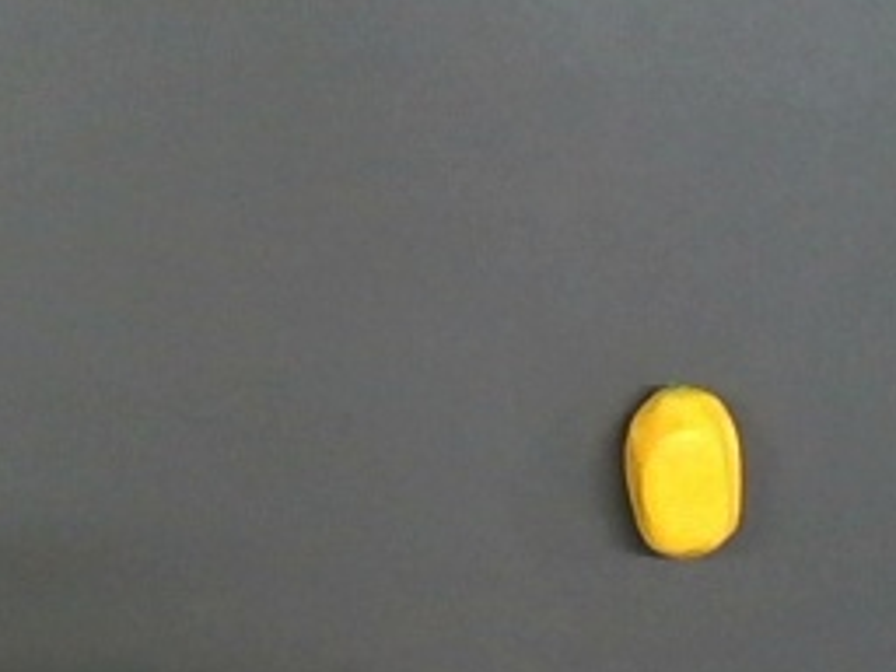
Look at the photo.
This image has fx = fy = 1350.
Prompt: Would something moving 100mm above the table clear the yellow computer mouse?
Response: yes

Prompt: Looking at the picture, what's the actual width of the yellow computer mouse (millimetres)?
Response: 52mm

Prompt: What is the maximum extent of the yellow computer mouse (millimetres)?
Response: 79mm

